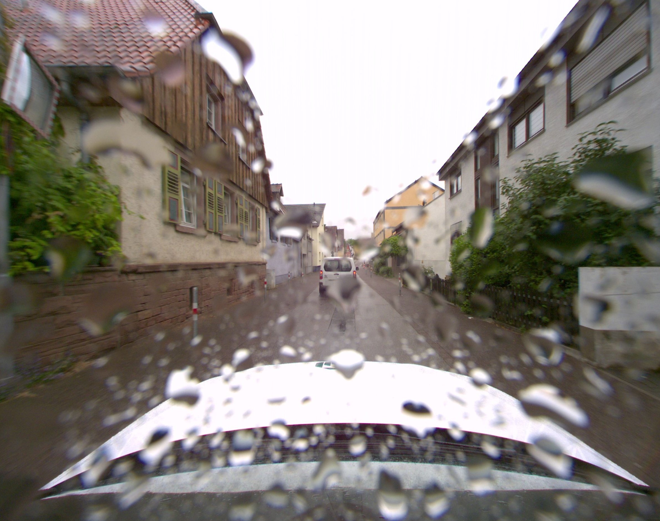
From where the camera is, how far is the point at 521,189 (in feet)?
15.0

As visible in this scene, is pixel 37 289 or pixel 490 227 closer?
pixel 37 289

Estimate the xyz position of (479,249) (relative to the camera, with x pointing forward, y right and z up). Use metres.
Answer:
(6.65, 3.73, 0.28)

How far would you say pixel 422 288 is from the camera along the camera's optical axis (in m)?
11.7

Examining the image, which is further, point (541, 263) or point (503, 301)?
point (503, 301)

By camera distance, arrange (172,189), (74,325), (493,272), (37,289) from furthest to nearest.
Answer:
1. (493,272)
2. (172,189)
3. (74,325)
4. (37,289)

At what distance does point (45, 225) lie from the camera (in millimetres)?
3271

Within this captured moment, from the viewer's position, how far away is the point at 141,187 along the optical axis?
483 centimetres

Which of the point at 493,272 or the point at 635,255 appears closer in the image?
the point at 635,255

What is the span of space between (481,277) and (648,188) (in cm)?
311

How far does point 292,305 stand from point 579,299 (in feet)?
24.4

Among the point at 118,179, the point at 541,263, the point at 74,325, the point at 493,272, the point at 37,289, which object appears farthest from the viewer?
the point at 493,272

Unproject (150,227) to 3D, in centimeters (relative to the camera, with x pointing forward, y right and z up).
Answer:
(510, -336, 61)

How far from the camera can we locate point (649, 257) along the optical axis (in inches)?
145

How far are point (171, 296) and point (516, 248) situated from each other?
21.7 ft

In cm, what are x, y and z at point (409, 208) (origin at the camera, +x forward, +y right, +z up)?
(3741, 1117, 722)

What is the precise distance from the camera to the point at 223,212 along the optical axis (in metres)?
8.14

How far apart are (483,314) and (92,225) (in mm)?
7776

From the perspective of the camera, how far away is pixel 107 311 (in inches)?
164

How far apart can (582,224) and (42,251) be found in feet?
22.6

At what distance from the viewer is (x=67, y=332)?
145 inches

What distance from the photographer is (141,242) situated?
481cm

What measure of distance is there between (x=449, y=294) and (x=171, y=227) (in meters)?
8.01
